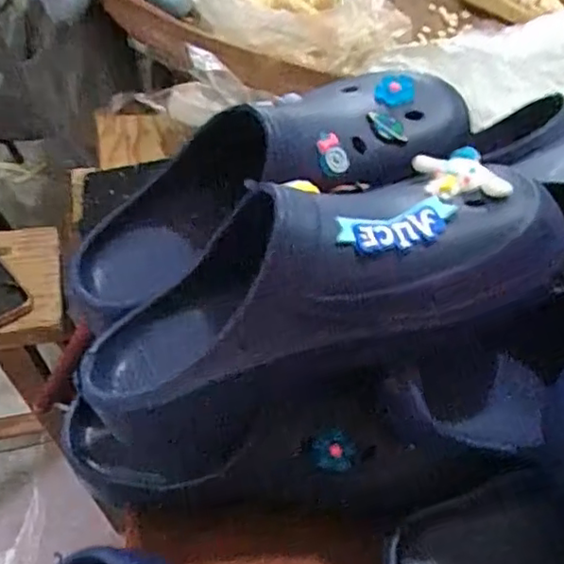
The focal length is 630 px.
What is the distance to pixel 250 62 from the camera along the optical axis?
0.672 m

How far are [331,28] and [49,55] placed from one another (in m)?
0.462

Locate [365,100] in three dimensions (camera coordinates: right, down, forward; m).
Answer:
(0.055, -0.120, 0.418)

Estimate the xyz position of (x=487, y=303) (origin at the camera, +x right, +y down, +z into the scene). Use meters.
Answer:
(0.103, 0.011, 0.314)

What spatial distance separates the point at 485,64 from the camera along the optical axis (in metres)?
0.521

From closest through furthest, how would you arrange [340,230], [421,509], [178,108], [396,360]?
[340,230], [396,360], [421,509], [178,108]

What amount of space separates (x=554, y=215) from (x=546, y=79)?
0.305 meters

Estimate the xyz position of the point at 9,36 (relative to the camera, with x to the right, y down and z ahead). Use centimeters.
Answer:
(-39.8, -35.9, 92.3)

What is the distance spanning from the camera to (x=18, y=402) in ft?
3.992

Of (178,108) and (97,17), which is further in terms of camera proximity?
(97,17)

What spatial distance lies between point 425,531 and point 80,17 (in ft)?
2.497

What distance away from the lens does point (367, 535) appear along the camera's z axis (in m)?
0.401

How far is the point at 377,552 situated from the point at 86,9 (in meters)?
0.747

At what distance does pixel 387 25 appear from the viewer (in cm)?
73.7

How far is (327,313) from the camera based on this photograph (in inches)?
11.99

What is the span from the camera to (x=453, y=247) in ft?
1.017

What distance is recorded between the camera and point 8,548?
1017 mm

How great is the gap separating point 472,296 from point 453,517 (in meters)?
0.160

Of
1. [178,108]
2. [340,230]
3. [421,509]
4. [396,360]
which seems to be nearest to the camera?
[340,230]

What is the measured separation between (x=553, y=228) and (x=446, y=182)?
5.7 centimetres

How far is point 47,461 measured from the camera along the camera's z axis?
1106 millimetres

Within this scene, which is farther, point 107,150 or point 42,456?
point 42,456

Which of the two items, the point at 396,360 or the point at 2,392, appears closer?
the point at 396,360
